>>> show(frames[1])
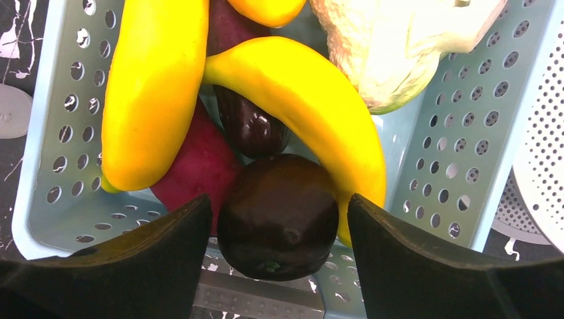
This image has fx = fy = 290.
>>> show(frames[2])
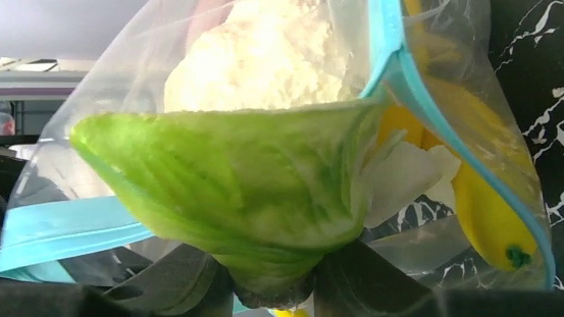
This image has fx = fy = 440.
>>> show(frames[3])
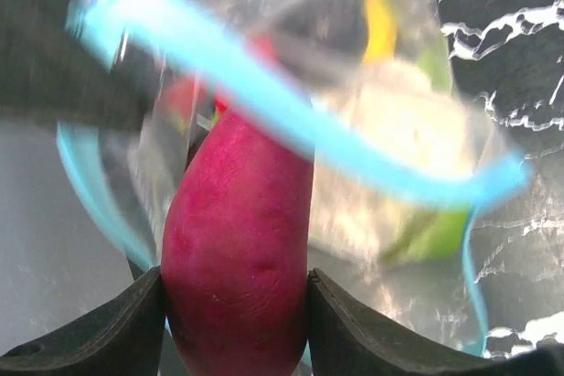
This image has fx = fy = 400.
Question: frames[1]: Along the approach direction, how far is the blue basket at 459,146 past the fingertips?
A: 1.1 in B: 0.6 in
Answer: A: 1.1 in

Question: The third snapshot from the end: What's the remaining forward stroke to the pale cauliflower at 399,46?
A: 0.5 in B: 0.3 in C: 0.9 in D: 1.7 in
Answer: D: 1.7 in

